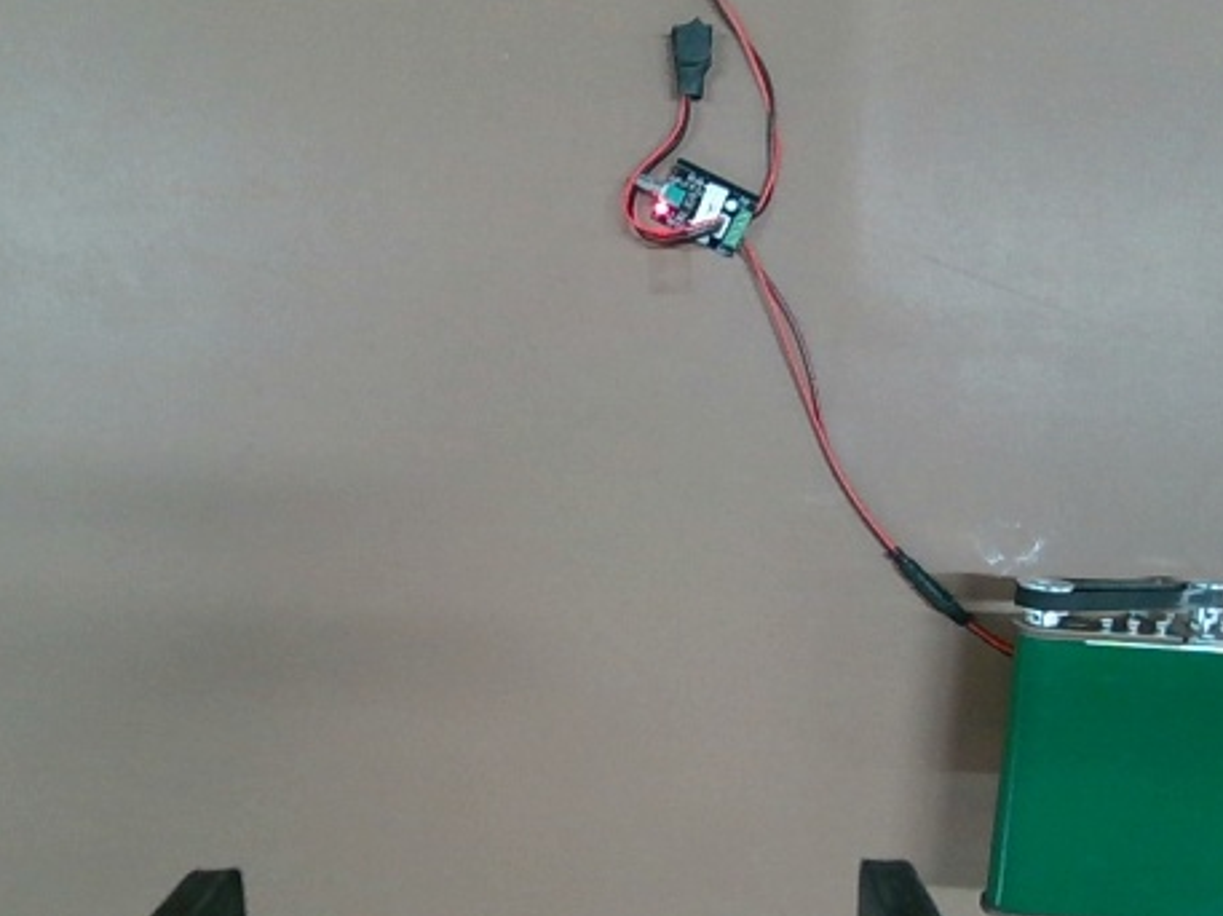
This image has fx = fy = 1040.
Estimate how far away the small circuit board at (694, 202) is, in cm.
55.3
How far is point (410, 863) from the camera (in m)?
0.61
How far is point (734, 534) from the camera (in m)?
0.59
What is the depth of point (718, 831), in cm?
61.0
